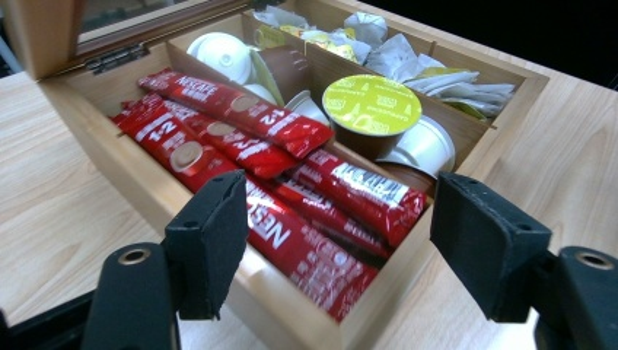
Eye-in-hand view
In camera coordinates, the yellow-lidded capsule at column 372, row 105 has a depth of 0.167 meters.
Between the point at column 427, row 216 and the point at column 182, row 129, the one that lies farther from the camera is the point at column 182, row 129.
The real-world distance between the yellow-lidded capsule at column 372, row 105 and the point at column 169, row 18 is approximately 0.161 meters.
The point at column 92, row 67 is at a depth of 0.195 meters.
Measured from the camera, the farther of the point at column 238, row 54 and the point at column 72, row 19 is the point at column 238, row 54.
